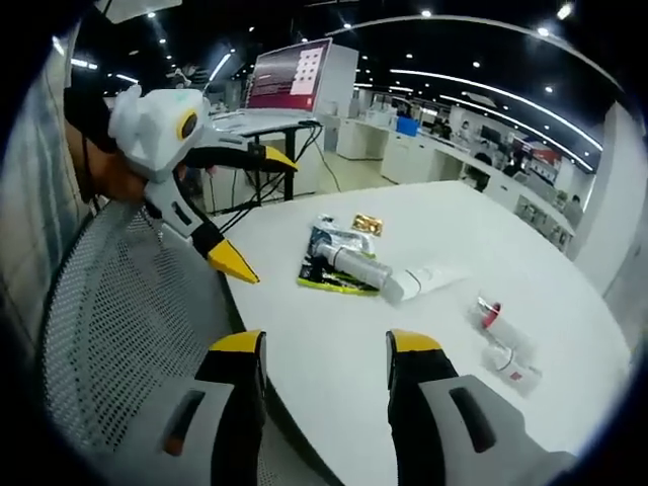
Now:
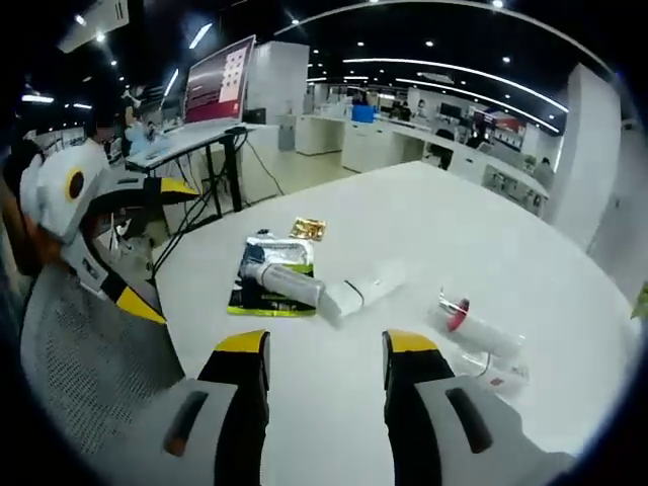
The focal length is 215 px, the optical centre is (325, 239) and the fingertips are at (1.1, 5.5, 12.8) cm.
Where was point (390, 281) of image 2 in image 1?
[441, 278]
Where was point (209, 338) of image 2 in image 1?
[277, 304]
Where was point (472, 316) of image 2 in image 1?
[502, 317]
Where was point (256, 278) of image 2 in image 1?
[327, 258]
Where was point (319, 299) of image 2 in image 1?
[384, 282]
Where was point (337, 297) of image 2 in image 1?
[401, 282]
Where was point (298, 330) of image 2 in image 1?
[362, 306]
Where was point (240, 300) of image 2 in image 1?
[309, 274]
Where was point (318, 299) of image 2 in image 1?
[383, 282]
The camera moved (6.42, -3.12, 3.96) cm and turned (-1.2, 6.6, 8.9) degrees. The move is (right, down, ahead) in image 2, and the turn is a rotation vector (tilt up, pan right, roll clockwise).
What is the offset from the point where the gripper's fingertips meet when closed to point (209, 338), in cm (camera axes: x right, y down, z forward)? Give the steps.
In image 1: (277, 304)
Lens distortion: too large to triangulate
Depth by eye ≈ 21.3 cm
Right of the camera ≈ -14.2 cm
Down from the camera ≈ 12.1 cm
Offset = (right, down, depth) - fingertips = (-14.2, 12.1, 21.3) - (1.1, 5.5, 12.8) = (-15.3, 6.6, 8.5) cm
Is that point where the fingertips would close? no
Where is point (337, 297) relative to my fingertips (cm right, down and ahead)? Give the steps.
In image 1: (401, 282)
Lens distortion: too large to triangulate
Depth by eye ≈ 25.3 cm
Right of the camera ≈ 1.5 cm
Down from the camera ≈ 7.0 cm
Offset = (right, down, depth) - fingertips = (1.5, 7.0, 25.3) - (1.1, 5.5, 12.8) = (0.4, 1.5, 12.5) cm
Is that point where the fingertips would close? no
